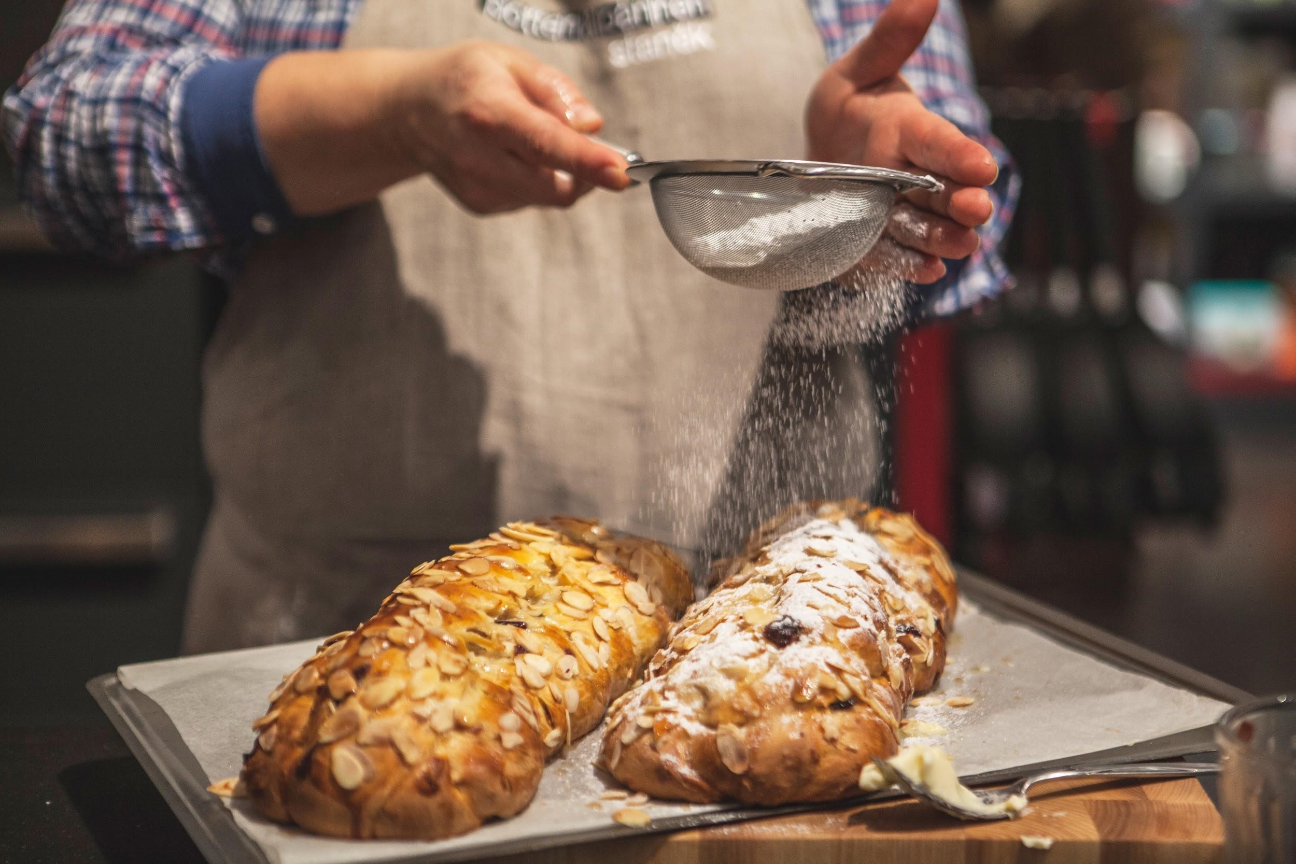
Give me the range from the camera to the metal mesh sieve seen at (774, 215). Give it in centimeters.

87.2

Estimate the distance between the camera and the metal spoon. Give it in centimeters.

76.9

